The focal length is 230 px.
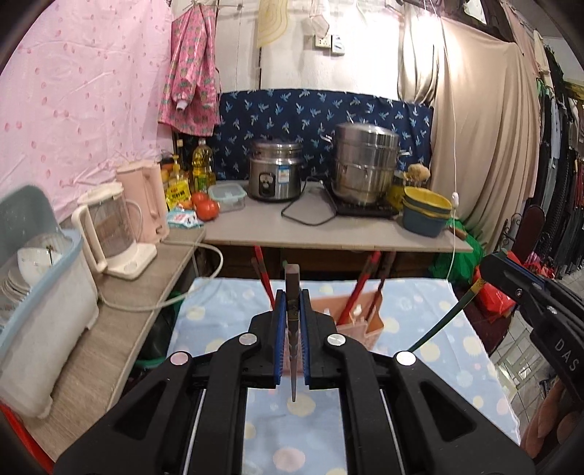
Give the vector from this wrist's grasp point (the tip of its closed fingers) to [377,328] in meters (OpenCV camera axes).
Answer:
(0.149, 0.125, 0.219)

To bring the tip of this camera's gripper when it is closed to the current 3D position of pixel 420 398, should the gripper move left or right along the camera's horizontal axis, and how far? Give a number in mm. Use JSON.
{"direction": "right", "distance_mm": 37}

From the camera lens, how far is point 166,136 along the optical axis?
0.895 m

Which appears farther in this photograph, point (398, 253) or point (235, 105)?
point (235, 105)

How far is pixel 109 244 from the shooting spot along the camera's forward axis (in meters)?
0.423

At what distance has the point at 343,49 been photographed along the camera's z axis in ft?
2.898

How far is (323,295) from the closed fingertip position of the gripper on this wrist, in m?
0.434

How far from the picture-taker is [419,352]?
1.236ft

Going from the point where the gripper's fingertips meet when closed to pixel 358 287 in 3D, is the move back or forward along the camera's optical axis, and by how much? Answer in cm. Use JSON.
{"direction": "forward", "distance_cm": 20.9}

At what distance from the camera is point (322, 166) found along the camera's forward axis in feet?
3.921

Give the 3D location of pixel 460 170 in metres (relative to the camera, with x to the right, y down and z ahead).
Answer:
(0.916, -0.366, 0.936)

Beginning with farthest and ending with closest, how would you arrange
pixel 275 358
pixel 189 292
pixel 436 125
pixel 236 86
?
pixel 236 86 → pixel 436 125 → pixel 189 292 → pixel 275 358

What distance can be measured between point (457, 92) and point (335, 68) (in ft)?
2.230

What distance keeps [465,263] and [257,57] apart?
1515mm

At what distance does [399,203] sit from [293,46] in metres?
1.019

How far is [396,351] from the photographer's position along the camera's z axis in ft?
1.280

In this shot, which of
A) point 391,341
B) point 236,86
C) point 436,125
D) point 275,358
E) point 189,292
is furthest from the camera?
point 236,86

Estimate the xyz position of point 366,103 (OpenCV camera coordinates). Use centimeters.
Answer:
(38.3, -68.9, 97.3)

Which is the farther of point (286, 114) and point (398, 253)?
point (286, 114)

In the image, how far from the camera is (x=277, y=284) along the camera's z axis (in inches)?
22.51

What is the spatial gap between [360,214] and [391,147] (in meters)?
0.298

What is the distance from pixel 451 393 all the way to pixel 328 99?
1.194 meters

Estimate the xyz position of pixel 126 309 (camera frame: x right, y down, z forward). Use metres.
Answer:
(-0.358, 0.156, 0.368)

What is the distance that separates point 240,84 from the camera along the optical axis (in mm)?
1011

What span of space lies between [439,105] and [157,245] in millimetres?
1341

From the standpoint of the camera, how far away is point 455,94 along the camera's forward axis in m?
0.736

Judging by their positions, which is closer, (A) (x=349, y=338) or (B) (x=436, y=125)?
(A) (x=349, y=338)
